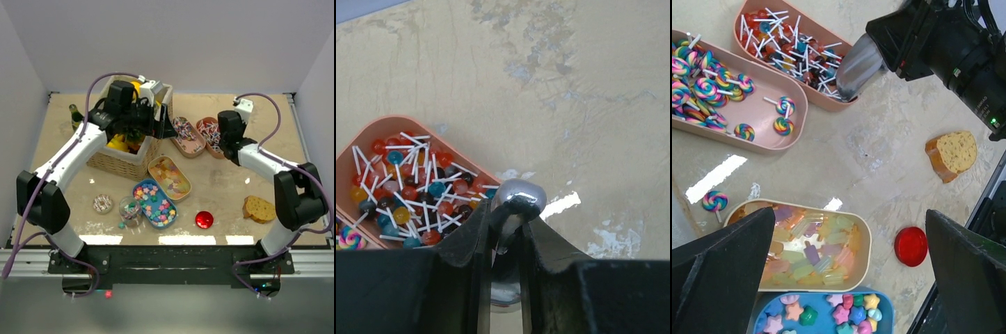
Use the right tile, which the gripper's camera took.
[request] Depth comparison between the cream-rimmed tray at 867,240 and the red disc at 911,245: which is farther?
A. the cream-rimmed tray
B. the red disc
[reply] B.
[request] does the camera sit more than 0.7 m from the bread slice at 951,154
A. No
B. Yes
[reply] A.
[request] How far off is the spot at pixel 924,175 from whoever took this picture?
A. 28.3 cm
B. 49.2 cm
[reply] B.
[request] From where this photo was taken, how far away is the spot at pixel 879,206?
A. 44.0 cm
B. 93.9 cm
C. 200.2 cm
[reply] A.
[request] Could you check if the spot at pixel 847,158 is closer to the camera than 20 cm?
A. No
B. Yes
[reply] A.
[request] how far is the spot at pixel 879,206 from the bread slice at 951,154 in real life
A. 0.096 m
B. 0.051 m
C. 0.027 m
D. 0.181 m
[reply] D.
